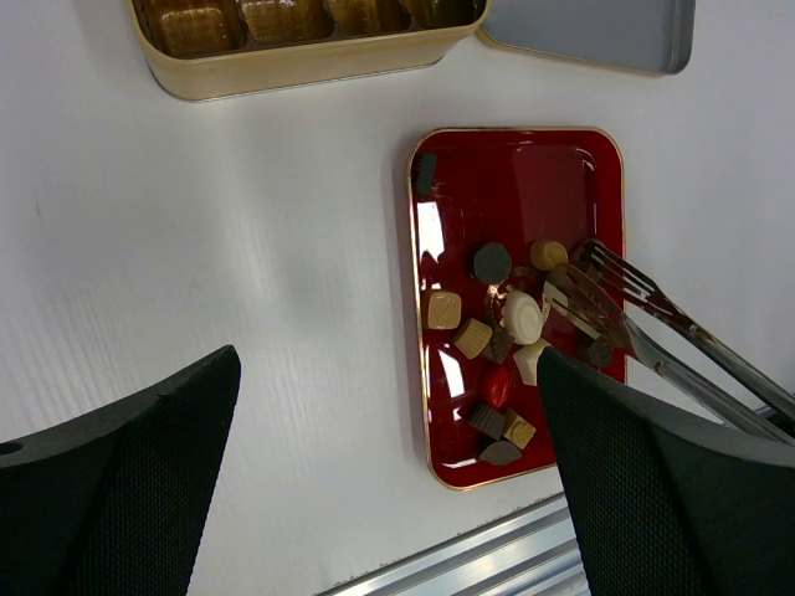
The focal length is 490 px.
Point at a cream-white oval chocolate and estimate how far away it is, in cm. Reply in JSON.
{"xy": [523, 317], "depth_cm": 33.8}
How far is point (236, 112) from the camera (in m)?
0.276
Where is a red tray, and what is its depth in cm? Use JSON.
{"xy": [509, 186], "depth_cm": 33.8}
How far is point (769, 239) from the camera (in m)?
0.435
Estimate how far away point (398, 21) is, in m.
0.292
